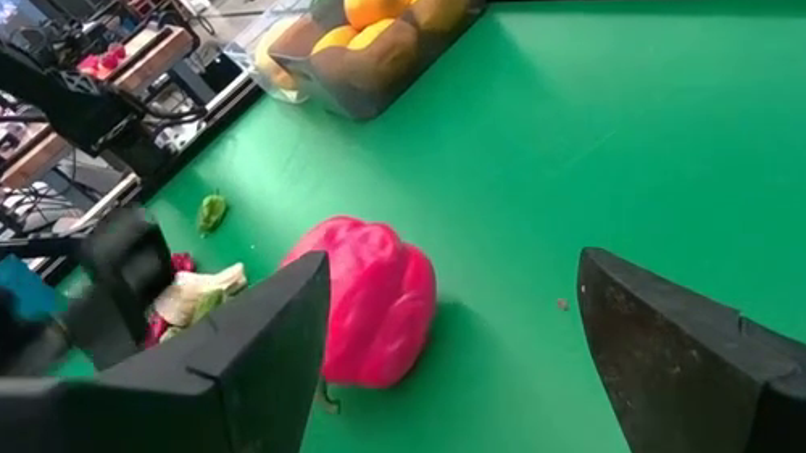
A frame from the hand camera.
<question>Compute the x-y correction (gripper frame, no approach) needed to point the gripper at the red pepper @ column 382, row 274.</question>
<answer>left 1.9 centimeters / down 6.8 centimeters</answer>
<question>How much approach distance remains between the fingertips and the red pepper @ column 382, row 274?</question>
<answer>11.8 centimeters</answer>
